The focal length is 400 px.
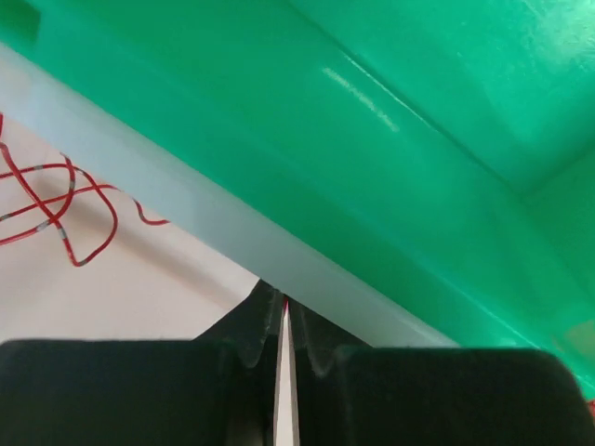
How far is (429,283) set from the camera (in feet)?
0.212

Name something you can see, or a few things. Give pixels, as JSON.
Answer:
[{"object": "red cable", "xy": [26, 204]}]

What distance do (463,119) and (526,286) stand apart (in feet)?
0.193

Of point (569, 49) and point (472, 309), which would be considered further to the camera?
point (569, 49)

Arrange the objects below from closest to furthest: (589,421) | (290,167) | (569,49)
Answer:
(589,421)
(290,167)
(569,49)

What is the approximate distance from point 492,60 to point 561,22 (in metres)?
0.018

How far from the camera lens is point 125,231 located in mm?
164

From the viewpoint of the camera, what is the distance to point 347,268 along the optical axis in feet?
0.206

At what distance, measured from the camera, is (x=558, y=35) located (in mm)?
107

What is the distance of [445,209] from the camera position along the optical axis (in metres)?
0.085

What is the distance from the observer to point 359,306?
67 mm

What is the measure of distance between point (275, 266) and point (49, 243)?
0.121m

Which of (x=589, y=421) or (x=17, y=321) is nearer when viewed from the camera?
(x=589, y=421)

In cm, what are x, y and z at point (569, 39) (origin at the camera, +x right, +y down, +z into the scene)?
(7.2, -4.9, 10.7)

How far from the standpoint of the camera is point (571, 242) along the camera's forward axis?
0.111 meters

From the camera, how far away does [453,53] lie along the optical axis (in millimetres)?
112

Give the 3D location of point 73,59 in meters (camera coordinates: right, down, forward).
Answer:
(-0.027, -0.019, 0.047)
